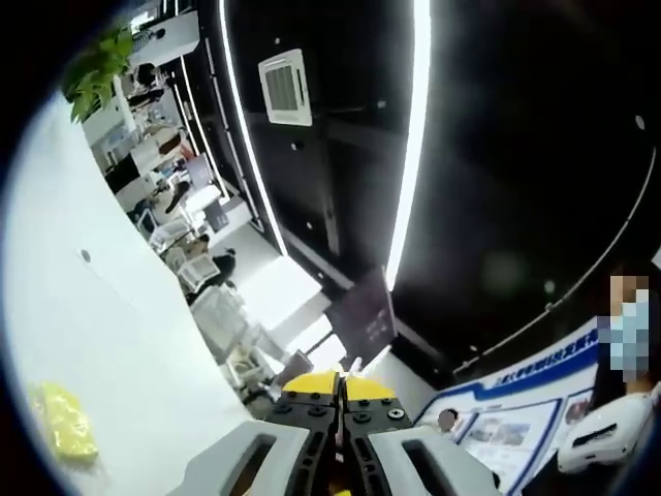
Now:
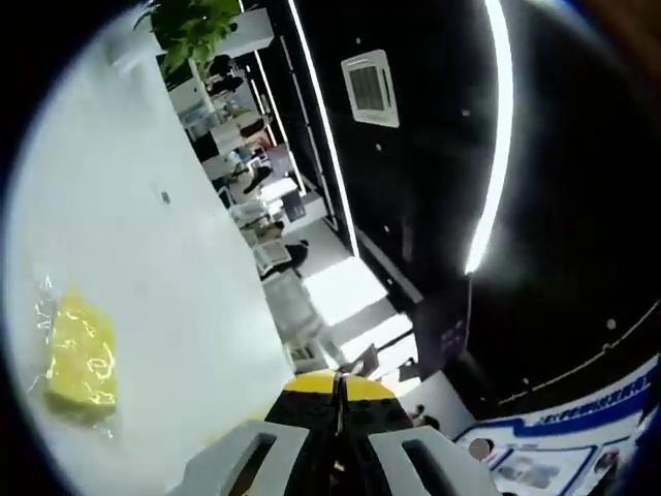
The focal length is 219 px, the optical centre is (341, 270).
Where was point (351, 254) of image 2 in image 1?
[280, 254]
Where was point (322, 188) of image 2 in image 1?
[244, 192]
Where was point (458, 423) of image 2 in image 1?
[419, 396]
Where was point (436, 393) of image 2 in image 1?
[390, 372]
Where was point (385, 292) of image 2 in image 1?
[319, 286]
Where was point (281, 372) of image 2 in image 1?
[220, 392]
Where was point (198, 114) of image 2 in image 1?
[121, 132]
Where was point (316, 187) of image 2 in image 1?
[239, 191]
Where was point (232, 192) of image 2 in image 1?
[155, 214]
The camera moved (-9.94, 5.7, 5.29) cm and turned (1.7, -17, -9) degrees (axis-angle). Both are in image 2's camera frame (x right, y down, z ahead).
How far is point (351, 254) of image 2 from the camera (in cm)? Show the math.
Same point in image 1: (280, 254)
Lens distortion: small
Corrected for the turn = (280, 254) rotated by (-1.7, 17, 9) degrees = (349, 257)
Shift in y = 257 - 254 = 3 px, too small to triangulate
Depth ~ 616.1 cm
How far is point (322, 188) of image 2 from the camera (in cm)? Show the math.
Same point in image 1: (244, 192)
Lens distortion: too large to triangulate
Depth ~ 593.0 cm
